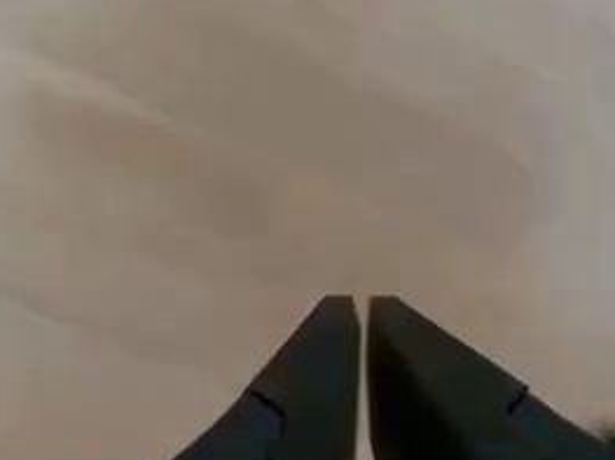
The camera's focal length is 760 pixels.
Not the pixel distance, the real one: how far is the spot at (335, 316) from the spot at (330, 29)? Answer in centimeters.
6.1 centimeters
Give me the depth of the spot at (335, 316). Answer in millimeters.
98 millimeters
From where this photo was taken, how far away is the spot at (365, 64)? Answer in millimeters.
138 millimeters
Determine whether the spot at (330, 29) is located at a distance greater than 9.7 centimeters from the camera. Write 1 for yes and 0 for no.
1
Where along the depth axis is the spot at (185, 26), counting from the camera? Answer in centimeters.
13.5 centimeters
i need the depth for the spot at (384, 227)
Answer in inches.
5.8 inches
